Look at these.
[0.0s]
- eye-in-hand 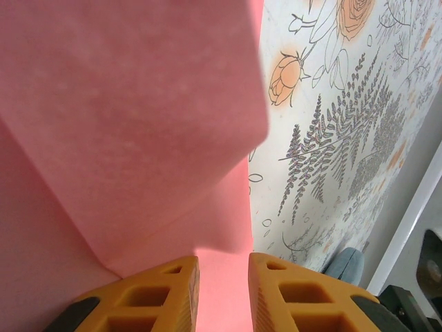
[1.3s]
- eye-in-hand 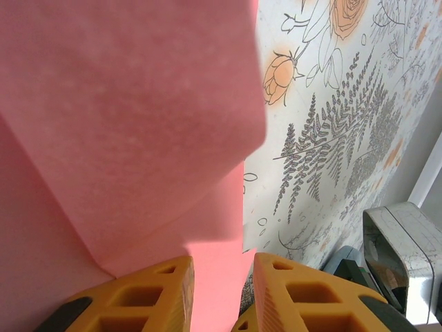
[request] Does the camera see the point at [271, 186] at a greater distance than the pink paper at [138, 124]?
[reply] Yep
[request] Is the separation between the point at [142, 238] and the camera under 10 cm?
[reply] Yep
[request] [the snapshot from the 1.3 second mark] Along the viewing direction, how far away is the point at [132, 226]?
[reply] 6.9 cm
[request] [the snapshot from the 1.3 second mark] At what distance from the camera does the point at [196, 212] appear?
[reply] 8.7 cm
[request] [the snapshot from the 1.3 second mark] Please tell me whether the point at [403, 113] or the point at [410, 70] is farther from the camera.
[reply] The point at [403, 113]
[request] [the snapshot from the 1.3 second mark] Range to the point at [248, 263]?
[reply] 14.0 cm
